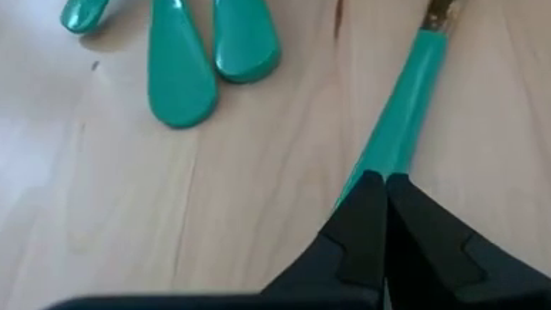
- the spot at pixel (544, 148) camera range (millimetres): 123
- depth at the spot at pixel (420, 239) (millimetres): 72
- farther from lens, the knife at pixel (433, 39) or the spot at pixel (97, 150): spot at pixel (97, 150)
- the spot at pixel (232, 68) camera depth (millimetres): 158
- Distance (the spot at pixel (420, 239), the knife at pixel (433, 39)) (millimetres): 92
- measured depth of the spot at pixel (359, 93) (millimetres): 149
- estimated 3D distance, the spot at pixel (97, 150) to the spot at pixel (232, 68) (millimetres): 55
- camera-to-spot at pixel (160, 161) distance (millimetres): 159
